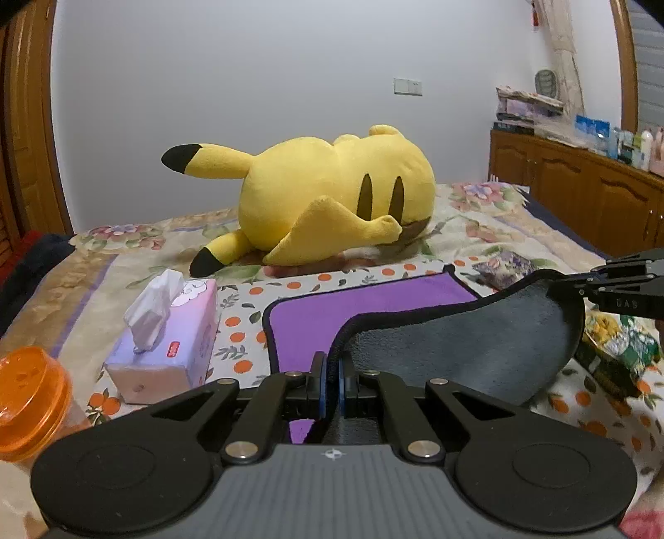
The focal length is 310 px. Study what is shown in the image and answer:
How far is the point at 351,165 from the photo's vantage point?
0.533 metres

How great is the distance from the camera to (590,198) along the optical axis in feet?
3.292

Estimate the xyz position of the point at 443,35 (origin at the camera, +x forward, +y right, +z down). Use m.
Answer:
(1.238, 0.612, -1.439)

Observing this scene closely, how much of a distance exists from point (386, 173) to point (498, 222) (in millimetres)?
422

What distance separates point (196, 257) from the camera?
529 millimetres

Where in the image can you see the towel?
(365, 315)

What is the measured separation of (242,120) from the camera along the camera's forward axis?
4.303 feet

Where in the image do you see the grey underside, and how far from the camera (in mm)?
[469,344], 200 mm

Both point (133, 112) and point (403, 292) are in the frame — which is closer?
point (403, 292)

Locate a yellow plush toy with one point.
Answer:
(332,207)

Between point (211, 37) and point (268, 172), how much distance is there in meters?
1.261

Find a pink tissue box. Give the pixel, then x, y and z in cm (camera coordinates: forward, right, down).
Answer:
[174,336], at (26.1, -15.1, 4.6)

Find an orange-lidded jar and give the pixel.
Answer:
(33,394)

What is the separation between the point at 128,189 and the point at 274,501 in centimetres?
176.0

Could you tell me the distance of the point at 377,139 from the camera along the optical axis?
1.809ft

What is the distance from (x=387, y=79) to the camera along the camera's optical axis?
1.349 m

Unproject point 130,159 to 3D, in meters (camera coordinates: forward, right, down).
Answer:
(1.237, -1.063, -0.667)

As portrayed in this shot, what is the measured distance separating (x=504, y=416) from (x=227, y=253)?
554mm

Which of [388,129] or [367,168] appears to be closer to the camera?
[367,168]

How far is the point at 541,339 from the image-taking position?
0.737ft

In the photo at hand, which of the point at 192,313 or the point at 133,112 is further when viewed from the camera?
the point at 133,112

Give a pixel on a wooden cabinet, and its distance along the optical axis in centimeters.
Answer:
(581, 195), 105.7 centimeters

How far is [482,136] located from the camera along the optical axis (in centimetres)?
160.1
